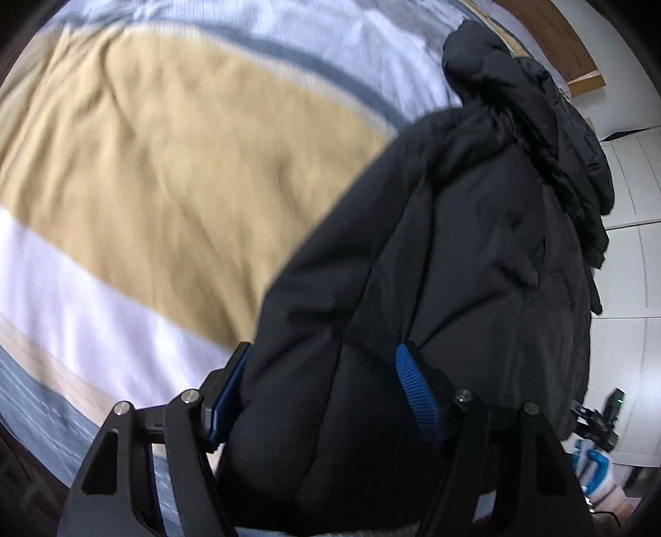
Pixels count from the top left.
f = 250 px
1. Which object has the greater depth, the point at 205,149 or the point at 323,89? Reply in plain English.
The point at 323,89 is further away.
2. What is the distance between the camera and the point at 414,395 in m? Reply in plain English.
It's 0.085 m away.
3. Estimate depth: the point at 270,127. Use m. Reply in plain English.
Approximately 0.122 m.
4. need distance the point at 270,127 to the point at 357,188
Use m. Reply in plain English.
The distance is about 0.067 m.
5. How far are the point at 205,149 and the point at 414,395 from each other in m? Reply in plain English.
approx 0.150 m
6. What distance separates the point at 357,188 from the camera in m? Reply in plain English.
Estimated at 0.105 m.
